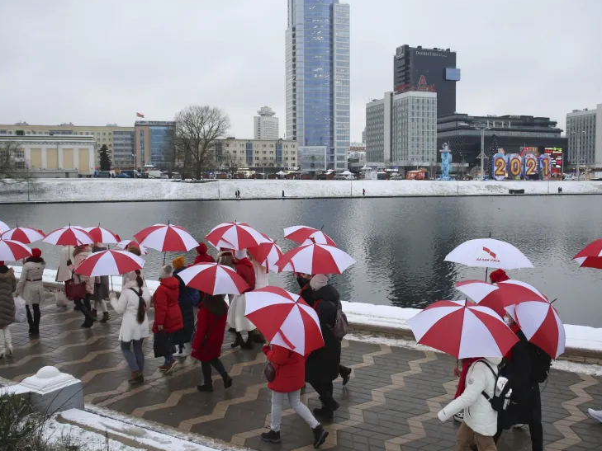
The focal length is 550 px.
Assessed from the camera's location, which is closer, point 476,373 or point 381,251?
point 476,373

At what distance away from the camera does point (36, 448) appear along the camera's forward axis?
412cm

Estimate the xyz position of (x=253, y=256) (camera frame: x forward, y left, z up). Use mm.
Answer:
(9520, 805, -540)

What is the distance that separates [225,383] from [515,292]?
3.87m

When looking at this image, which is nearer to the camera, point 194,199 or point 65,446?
point 65,446

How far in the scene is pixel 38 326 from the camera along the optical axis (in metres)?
10.0

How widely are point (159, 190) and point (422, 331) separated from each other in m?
70.5

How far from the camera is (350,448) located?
5665mm

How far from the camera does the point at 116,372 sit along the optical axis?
26.1 ft

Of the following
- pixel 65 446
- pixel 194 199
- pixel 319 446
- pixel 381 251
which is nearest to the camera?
pixel 65 446

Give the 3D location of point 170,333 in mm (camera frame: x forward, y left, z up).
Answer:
(7783, 1823, -1515)

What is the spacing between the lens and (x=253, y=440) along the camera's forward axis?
5.80 meters

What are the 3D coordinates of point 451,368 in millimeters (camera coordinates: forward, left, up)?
(7960, -2170, -2075)

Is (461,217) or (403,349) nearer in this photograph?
(403,349)

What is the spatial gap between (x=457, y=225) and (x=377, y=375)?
31.5m

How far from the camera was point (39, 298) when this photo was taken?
9789mm

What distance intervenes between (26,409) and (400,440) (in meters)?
3.61

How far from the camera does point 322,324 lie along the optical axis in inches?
240

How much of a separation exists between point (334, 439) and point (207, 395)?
1.97 m

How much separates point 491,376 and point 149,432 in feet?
10.9

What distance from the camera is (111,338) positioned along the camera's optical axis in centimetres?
967

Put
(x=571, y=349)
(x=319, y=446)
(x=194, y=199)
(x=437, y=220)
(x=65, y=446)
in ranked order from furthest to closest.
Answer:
(x=194, y=199)
(x=437, y=220)
(x=571, y=349)
(x=319, y=446)
(x=65, y=446)

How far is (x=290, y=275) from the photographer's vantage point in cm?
1996
